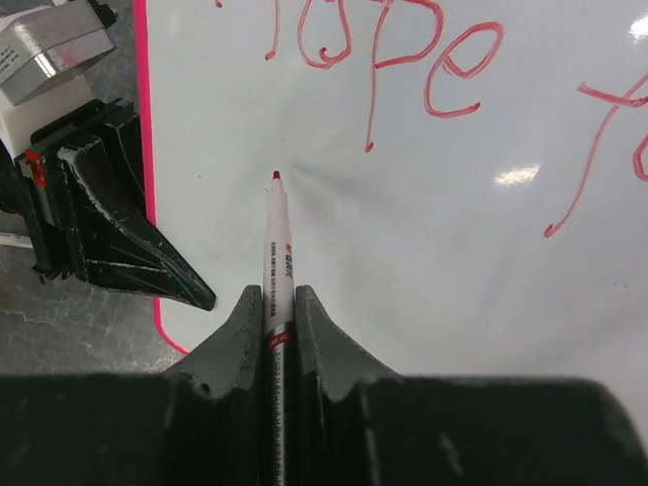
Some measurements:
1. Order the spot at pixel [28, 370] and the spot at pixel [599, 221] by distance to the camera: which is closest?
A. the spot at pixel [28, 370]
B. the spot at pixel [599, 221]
B
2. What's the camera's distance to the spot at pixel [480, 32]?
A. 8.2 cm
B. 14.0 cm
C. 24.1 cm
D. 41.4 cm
B
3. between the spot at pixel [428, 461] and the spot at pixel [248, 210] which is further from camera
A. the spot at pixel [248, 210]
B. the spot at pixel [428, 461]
A
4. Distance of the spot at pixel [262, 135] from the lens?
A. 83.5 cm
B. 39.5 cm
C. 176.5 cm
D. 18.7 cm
D
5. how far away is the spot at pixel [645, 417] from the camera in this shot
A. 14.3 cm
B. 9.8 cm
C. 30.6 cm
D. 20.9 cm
D
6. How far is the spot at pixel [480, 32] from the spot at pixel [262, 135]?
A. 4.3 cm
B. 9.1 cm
B
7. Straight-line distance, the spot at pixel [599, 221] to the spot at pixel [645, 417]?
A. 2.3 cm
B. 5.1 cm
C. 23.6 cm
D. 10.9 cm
D
